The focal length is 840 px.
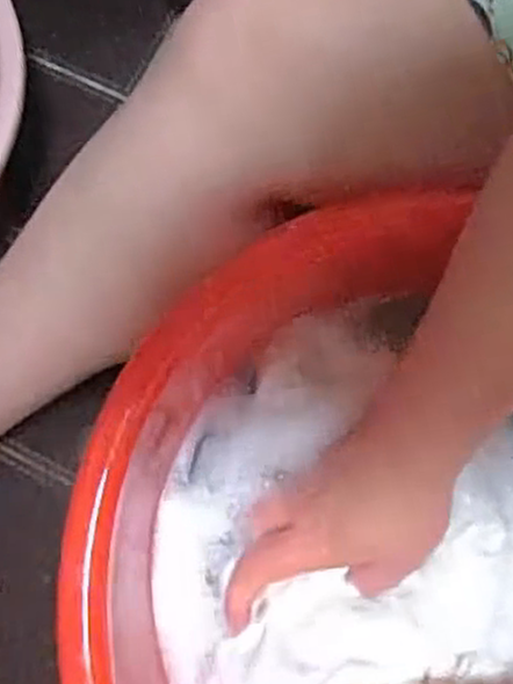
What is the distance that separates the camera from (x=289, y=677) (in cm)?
49.0

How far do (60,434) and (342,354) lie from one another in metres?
0.270

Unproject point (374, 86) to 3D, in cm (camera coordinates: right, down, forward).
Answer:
(5.6, -12.1, 38.3)

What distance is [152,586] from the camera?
49.4cm

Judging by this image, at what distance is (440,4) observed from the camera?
14.72 inches

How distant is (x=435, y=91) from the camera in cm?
38.3

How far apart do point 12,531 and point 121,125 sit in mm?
350

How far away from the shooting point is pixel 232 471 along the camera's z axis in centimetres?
50.5

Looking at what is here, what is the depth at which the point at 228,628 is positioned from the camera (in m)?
0.501

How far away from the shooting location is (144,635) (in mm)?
492

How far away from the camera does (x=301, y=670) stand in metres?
0.491

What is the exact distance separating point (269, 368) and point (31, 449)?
9.81 inches

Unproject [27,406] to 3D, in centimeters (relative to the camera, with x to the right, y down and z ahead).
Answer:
(-15.2, 3.8, 57.1)

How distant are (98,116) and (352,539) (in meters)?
0.439

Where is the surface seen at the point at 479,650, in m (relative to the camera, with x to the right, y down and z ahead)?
(0.117, 0.156, 0.494)

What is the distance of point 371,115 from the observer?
38.8 cm
